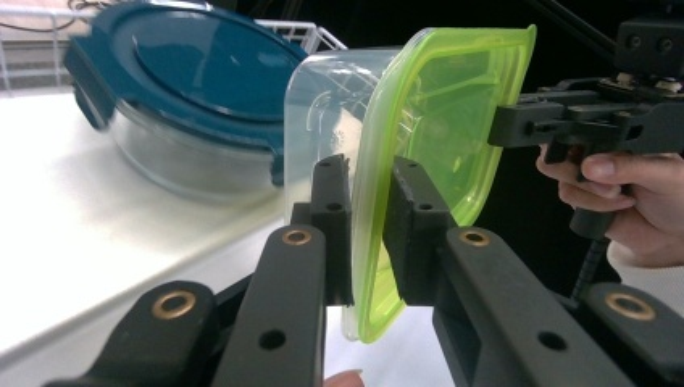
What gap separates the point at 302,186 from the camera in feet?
0.506

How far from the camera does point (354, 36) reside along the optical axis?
4.529 ft

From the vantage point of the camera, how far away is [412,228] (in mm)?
83

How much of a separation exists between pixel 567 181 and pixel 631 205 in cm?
4.3

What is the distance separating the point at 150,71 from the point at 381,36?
4.285ft

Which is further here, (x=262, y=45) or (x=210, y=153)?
(x=262, y=45)

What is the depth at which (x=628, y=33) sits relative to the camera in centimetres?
21.3

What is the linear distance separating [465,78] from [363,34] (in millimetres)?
1311

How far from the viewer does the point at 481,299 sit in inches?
2.40

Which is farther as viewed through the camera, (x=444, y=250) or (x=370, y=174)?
(x=370, y=174)

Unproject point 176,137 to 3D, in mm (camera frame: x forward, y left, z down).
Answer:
(166, 79, -27)

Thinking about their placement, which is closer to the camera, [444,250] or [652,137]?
[444,250]

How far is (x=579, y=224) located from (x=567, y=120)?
103 millimetres

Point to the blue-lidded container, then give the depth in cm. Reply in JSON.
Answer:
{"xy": [194, 97], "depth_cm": 17.6}

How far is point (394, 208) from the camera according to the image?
9.6 cm

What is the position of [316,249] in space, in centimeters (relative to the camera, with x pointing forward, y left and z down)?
(7.2, 0.5, 1.1)

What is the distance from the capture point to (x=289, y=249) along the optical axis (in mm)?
72

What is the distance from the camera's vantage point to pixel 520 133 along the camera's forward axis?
0.199 metres
